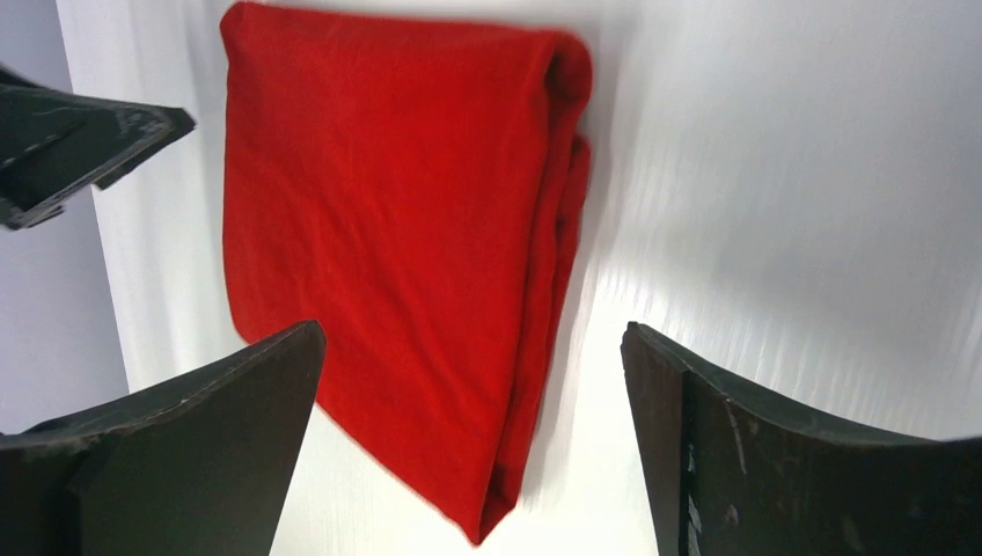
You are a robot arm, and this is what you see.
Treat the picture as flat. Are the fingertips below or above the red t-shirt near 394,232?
below
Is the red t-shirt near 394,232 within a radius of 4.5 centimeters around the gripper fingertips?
nope
